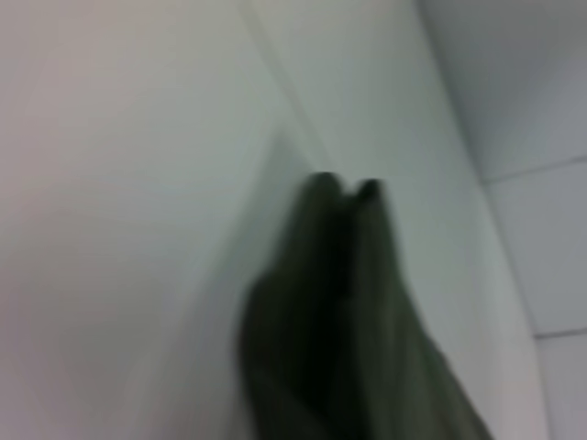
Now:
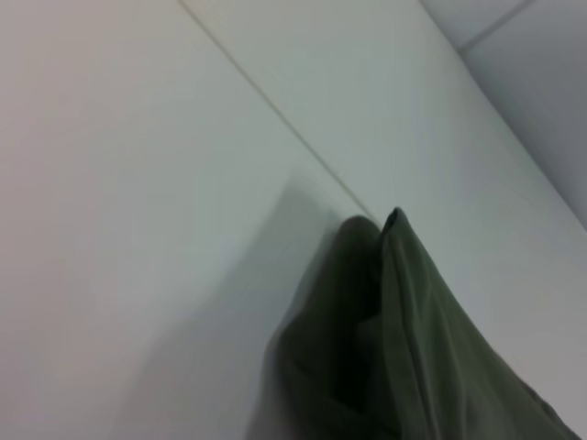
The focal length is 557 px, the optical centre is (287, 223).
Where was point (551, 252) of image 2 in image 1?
[440, 175]
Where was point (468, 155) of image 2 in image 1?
[390, 48]
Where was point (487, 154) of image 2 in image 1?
[409, 59]
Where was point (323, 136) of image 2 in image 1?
out of view
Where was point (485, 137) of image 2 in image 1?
[412, 43]
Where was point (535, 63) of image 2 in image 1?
out of view
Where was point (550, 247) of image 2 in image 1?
[441, 170]
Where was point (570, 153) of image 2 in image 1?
[485, 94]
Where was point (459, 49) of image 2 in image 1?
out of view
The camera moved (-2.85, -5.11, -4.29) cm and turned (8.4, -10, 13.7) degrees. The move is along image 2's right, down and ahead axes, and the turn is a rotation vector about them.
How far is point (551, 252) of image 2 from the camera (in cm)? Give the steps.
Same point in image 1: (440, 175)
Lens distortion: small
With the camera's turn undone = (440, 175) rotated by (-8.4, 10, -13.7) degrees = (542, 207)
Shift in y = 207 − 252 = -45 px
Pixels from centre = 207 − 223 = -16 px
Depth = (focal length × move down − pixels from centre × move ahead) / shift = (557 × (-5.11) − (-16) × (-4.29)) / (-45) = (-2846.27 − 68.64) / (-45) = -2914.91 / (-45) = 64.8 cm
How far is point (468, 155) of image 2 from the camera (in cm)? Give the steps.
Same point in image 1: (390, 48)
Lens distortion: small
With the camera's turn undone = (390, 48) rotated by (-8.4, 10, -13.7) degrees = (452, 98)
Shift in y = 98 − 155 = -57 px
Pixels from centre = 98 − 223 = -125 px
Depth = (focal length × move down − pixels from centre × move ahead) / shift = (557 × (-5.11) − (-125) × (-4.29)) / (-57) = (-2846.27 − 536.25) / (-57) = -3382.52 / (-57) = 59.3 cm
